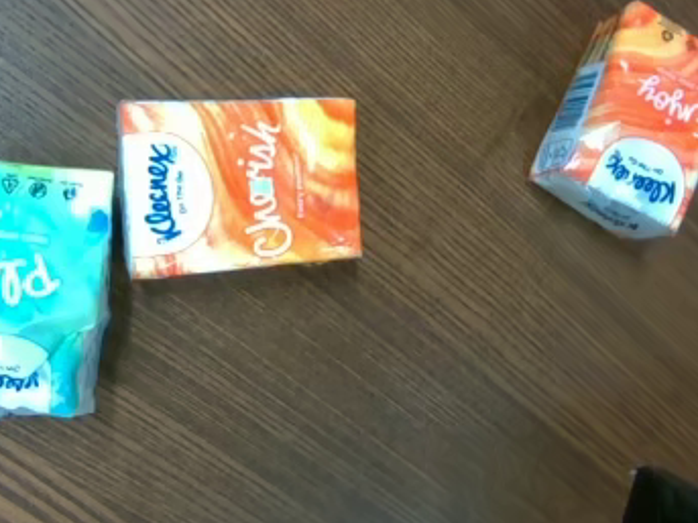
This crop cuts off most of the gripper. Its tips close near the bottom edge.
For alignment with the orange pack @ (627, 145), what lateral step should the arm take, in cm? right: 11.9 centimeters
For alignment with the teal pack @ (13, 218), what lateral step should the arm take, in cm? left: 7.4 centimeters
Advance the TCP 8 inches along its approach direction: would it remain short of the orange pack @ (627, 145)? no
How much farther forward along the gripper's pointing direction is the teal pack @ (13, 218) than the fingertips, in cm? around 9.2 centimeters
